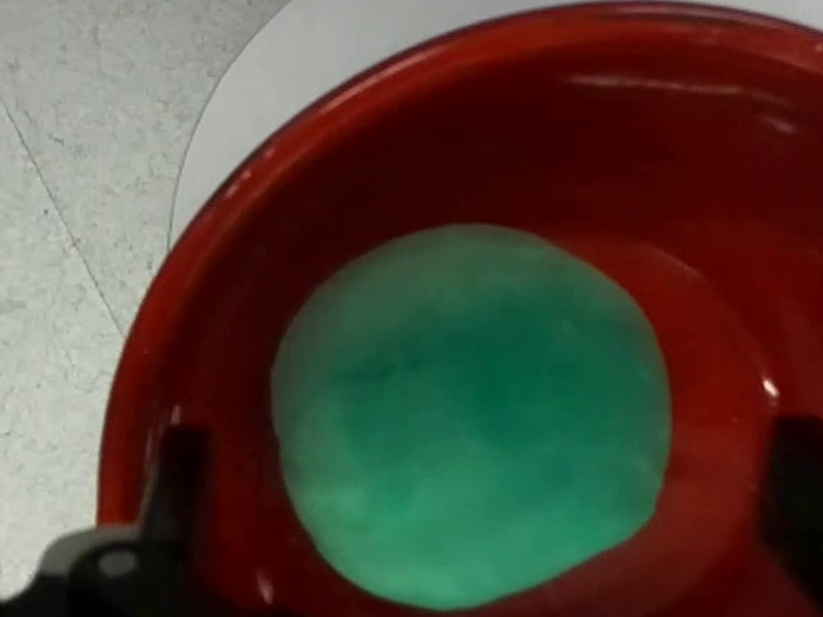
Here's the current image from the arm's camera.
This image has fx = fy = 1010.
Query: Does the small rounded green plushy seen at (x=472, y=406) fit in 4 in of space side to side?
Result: yes
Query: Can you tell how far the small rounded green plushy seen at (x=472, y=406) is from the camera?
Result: Estimated at 15 cm.
